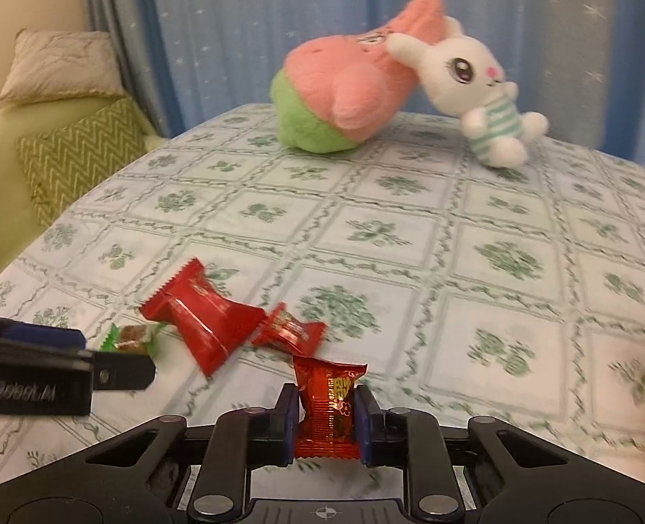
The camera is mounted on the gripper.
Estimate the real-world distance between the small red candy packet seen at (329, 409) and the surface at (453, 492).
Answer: ~3 in
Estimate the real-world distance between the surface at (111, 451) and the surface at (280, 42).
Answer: ~36 in
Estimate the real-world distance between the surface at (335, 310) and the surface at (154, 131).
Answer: ~49 in
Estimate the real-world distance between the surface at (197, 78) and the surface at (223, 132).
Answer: ~28 in
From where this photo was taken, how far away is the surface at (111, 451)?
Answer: ~3 in
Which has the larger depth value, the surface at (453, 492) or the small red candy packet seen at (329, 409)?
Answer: the small red candy packet seen at (329, 409)
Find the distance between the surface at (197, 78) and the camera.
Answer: ~42 in
